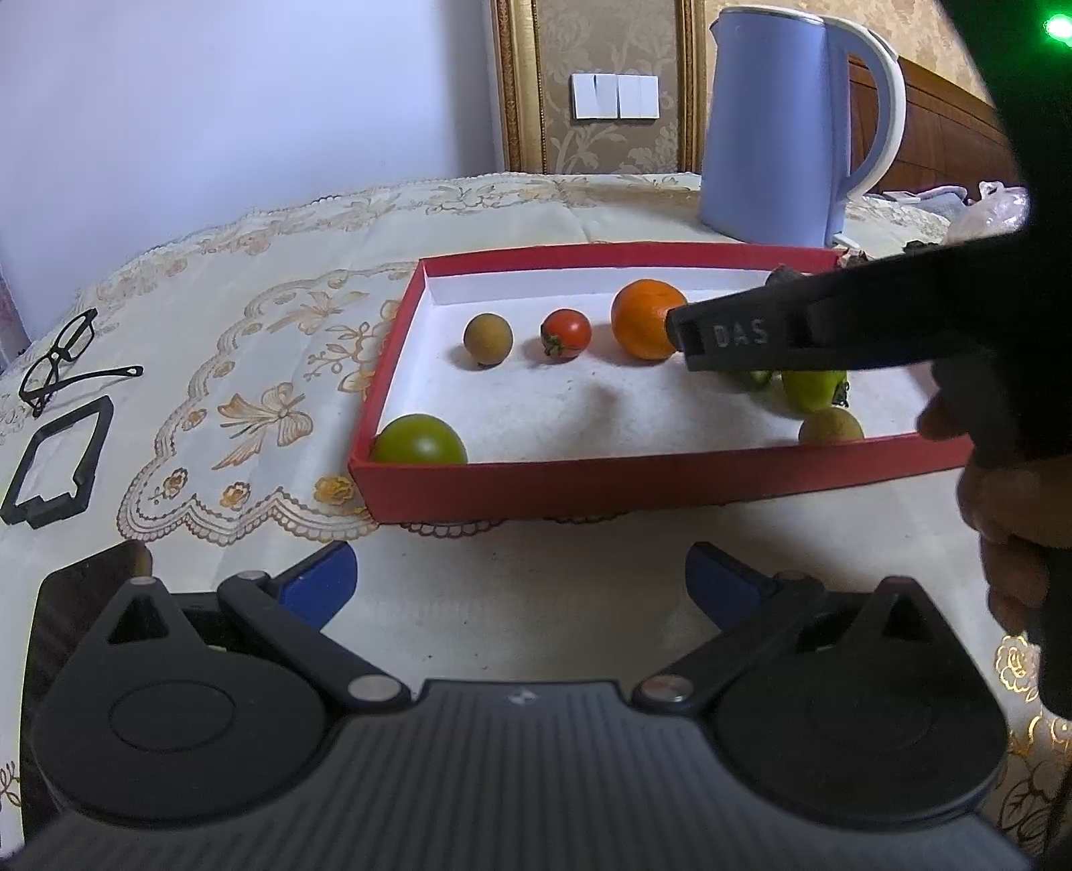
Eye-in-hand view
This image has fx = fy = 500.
**Keeping the green tomato at 809,391 visible while masking the green fruit at 422,439, from which side of the image should a card slide in: left or right?**
Left.

**If you're looking at the green tomato at 809,391 in the image and want to look at the green fruit at 422,439 next, which way do you shift your gaze, left or right?**
Left.

